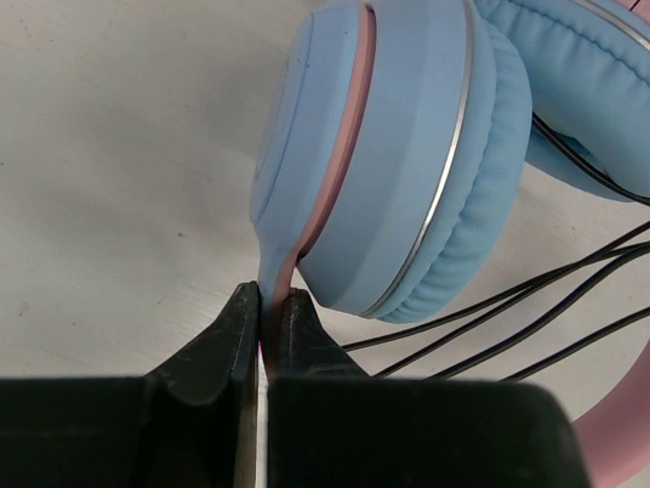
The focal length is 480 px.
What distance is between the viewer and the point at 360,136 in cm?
10.0

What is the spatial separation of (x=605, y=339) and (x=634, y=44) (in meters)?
0.245

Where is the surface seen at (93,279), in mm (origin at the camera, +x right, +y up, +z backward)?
(-104, -16, -207)

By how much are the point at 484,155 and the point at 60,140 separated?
17.3 cm

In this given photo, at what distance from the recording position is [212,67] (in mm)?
207

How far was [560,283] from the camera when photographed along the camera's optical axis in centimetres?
28.5

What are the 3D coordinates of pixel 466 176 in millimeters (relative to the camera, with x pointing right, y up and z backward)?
(29, 14, -101)

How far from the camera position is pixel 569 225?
280mm

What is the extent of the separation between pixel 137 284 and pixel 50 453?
0.195 meters

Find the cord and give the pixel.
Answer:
[546, 283]

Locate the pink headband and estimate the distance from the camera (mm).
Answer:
(643,423), 195 mm

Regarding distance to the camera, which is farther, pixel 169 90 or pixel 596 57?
pixel 169 90

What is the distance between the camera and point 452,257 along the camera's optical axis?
0.365 ft

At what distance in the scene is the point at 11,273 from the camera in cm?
19.6

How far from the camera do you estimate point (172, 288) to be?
21.8cm

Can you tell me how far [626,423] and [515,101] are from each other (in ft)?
0.525

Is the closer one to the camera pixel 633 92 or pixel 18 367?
pixel 633 92

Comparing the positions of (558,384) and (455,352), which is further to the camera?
(558,384)

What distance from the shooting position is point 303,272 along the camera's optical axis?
0.121 m
